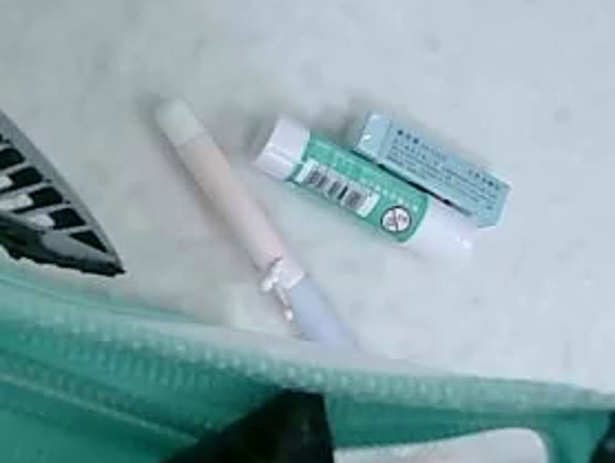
- Can you tell how far the glue stick at (368, 198) is from the camera (mm)?
- 294 mm.
- In this image, is the small teal packet at (436, 171) over 600 mm away from the camera?
- No.
- Calculate the distance from the glue stick at (368, 198) to the small teal packet at (436, 171). Report lengths in mm.
- 23 mm.
- If you measured from the camera, how much farther would the spot at pixel (228, 184) be than the spot at pixel (160, 371) (mm)?
- 150 mm.
- Work out how far the pale pen at (233, 222) is from the camera's viewpoint. Report lengths in mm.
- 282 mm.
- what is distance between the spot at pixel (105, 149) and the pale pen at (233, 222)
Report lengths in mm.
- 41 mm.
